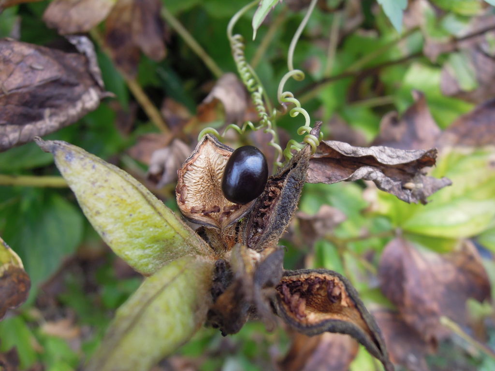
To grasp the withered leaf located at x=377, y=169, the gripper must open about 0.007 meters.
In real life, the withered leaf located at x=377, y=169 is about 0.023 meters long.
From the viewpoint of this photo, the shiny black seed located at x=244, y=175 is 0.073 meters away.
